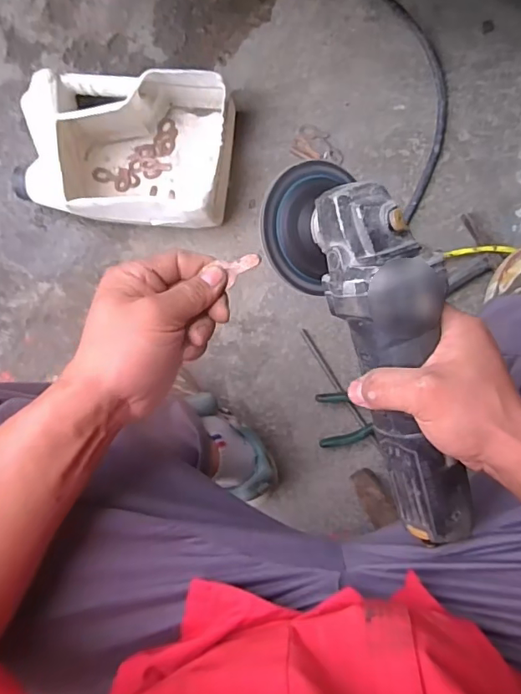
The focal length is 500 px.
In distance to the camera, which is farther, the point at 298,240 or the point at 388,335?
the point at 298,240

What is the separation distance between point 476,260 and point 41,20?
0.756m

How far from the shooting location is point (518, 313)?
54.8 centimetres

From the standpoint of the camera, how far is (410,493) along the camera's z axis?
0.344m

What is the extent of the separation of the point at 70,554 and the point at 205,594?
0.099 meters

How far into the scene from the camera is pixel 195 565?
1.326 feet

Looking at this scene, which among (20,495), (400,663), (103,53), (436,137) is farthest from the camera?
(103,53)

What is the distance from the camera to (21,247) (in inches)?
32.60

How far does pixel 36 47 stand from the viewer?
31.94 inches

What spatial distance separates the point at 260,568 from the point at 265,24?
78.8 centimetres

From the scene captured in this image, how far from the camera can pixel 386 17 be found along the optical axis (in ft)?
2.432

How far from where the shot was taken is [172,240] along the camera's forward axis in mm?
793

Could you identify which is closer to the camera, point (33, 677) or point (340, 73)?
point (33, 677)

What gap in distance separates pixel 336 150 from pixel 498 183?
0.260 m

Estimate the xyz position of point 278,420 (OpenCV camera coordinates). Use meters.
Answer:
(0.034, 0.111, 0.775)

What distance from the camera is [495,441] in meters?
0.281

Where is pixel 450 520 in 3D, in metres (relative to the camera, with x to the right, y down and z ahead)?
(0.135, 0.122, 0.340)

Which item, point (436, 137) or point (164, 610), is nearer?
point (164, 610)

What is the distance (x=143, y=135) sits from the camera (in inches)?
31.70

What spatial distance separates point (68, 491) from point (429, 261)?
10.45 inches

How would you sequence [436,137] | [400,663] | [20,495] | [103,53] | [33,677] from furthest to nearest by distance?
[103,53]
[436,137]
[33,677]
[20,495]
[400,663]

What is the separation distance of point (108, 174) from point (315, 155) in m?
0.320

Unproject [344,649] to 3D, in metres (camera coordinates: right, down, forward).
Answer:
(0.053, 0.181, 0.303)
